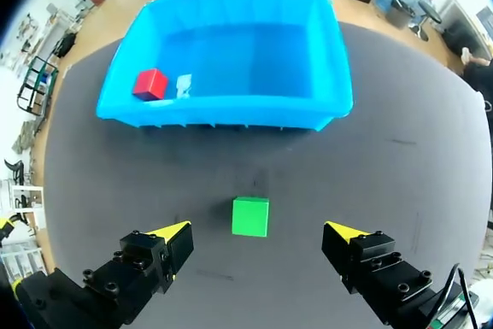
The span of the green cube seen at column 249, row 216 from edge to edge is 3.0 centimetres.
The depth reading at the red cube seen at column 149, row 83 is 15.5 centimetres.
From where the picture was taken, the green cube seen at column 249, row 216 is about 14.3 centimetres away.
